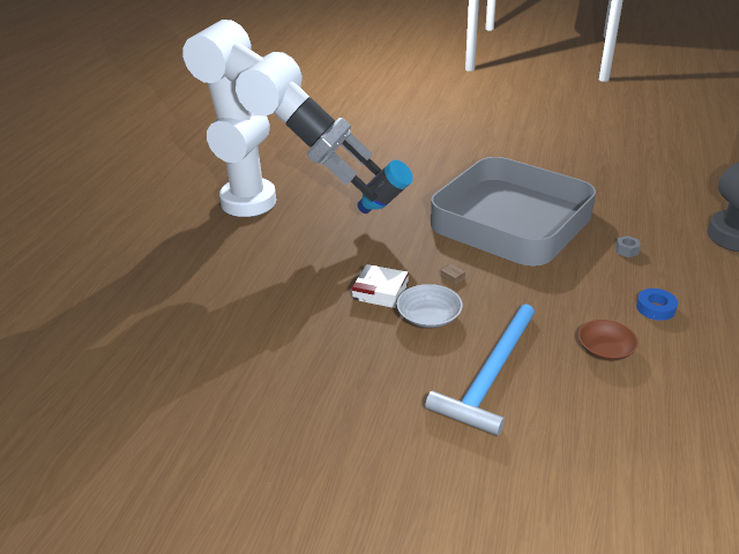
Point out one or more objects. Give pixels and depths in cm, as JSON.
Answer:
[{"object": "bowl", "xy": [607, 339], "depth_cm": 116.3}, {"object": "bin", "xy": [513, 210], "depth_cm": 149.0}, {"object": "block", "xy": [453, 274], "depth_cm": 129.8}]

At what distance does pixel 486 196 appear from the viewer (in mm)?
1538

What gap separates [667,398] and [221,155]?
920 mm

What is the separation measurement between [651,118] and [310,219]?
0.947 metres

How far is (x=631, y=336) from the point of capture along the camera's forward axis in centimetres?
114.8

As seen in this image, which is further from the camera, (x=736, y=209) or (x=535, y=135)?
(x=535, y=135)

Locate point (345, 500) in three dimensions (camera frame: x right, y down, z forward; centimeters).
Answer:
(-3.0, 28.7, 93.5)

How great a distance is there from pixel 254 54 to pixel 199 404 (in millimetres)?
653

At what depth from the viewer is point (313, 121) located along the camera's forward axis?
4.392ft

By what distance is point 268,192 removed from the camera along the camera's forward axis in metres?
1.515

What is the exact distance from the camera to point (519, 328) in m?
1.162

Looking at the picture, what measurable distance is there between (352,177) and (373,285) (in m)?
0.226

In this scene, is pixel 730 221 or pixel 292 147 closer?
pixel 730 221

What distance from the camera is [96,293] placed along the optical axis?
1.305 m

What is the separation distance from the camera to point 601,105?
190.8 cm

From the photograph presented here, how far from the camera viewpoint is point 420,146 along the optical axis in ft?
5.729

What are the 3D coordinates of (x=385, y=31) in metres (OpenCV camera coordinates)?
(0.052, -0.823, 2.442)
